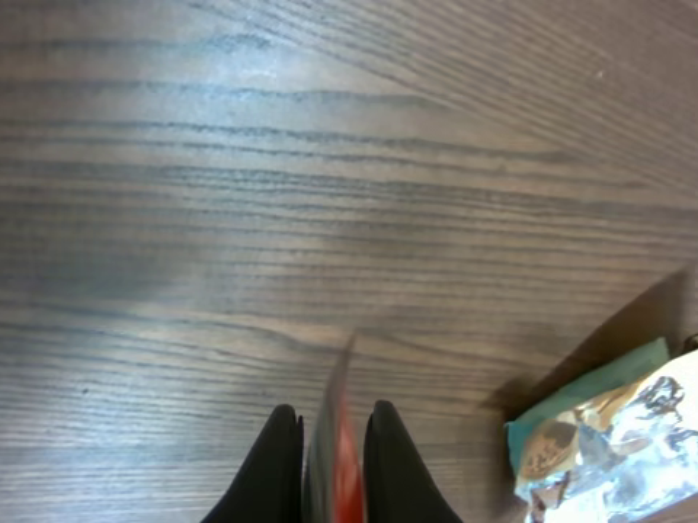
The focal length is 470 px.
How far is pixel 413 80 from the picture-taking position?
21.8 centimetres

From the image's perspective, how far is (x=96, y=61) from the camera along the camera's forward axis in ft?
0.538

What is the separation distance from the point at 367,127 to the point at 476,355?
0.158 meters

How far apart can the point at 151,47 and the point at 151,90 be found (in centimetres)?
1.5

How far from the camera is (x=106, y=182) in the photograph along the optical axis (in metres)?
0.177

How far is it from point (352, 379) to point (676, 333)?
28.1cm

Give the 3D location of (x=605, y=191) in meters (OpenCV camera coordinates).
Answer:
(0.155, -0.043, 0.293)

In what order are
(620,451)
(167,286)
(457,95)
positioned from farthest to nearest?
(620,451), (457,95), (167,286)

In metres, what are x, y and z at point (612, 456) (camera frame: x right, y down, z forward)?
(0.165, 0.122, 0.301)

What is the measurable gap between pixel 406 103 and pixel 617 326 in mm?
237

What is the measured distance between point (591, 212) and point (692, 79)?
10.1cm

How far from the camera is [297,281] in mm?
226

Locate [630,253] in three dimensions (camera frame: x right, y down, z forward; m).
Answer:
(0.187, -0.005, 0.323)

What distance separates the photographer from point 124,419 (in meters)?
0.211

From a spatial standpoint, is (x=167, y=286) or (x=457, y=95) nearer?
(x=167, y=286)

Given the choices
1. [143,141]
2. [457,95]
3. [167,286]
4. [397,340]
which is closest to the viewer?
[143,141]

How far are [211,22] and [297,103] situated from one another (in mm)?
45

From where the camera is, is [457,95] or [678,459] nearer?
[457,95]

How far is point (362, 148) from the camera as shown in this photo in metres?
0.218

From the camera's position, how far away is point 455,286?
0.269 meters

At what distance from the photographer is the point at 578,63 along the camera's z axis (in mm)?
254

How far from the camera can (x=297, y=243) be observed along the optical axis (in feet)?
0.720

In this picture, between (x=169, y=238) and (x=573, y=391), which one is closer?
(x=169, y=238)
